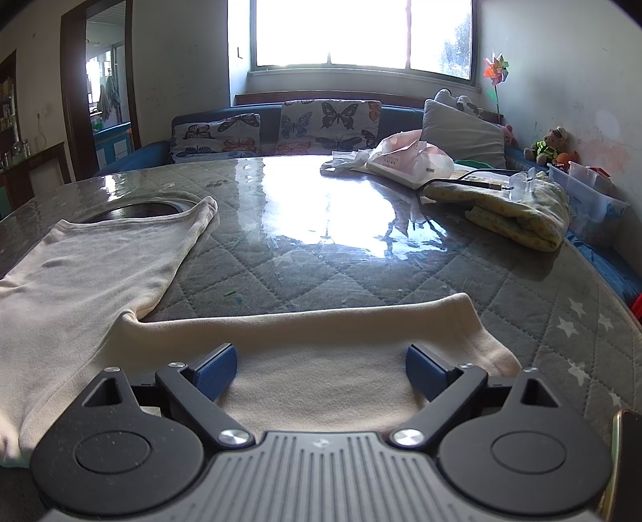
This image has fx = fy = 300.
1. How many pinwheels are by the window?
There is one pinwheel.
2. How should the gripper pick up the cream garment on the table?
Pinch a fold of the fabric gently and lift it slowly so it doesn't drag other things along.
3. Which is at less depth: the folded yellow-green cloth @ (522, 209) or the pink plastic bag @ (409, 157)?
folded yellow-green cloth
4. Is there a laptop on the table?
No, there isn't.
5. Which is the far one, the point at (105, 473) or the point at (290, 407)?
point at (290, 407)
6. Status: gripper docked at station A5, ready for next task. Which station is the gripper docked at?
The gripper is docked at station A5.
